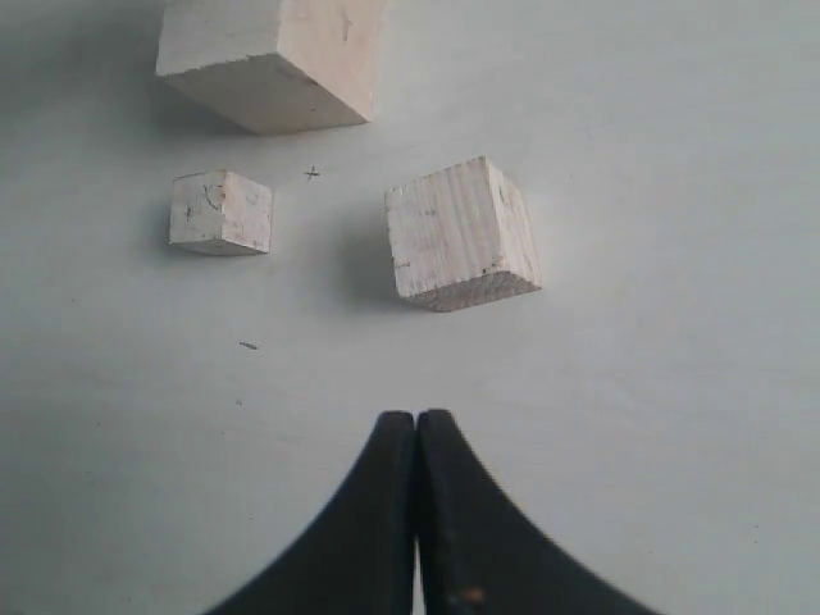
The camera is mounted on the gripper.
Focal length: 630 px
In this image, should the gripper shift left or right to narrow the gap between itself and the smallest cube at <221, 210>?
left
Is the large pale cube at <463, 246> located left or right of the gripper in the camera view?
right
